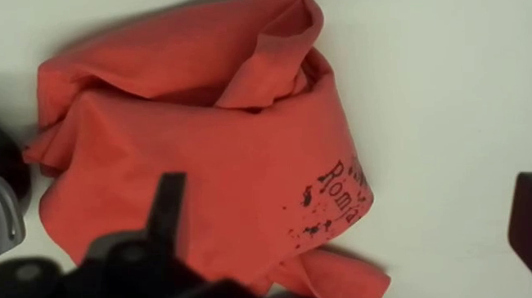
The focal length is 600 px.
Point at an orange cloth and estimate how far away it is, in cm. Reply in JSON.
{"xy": [196, 94], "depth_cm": 39.6}
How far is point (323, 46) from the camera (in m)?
0.417
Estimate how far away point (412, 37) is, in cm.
41.2
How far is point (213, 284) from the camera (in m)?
0.099
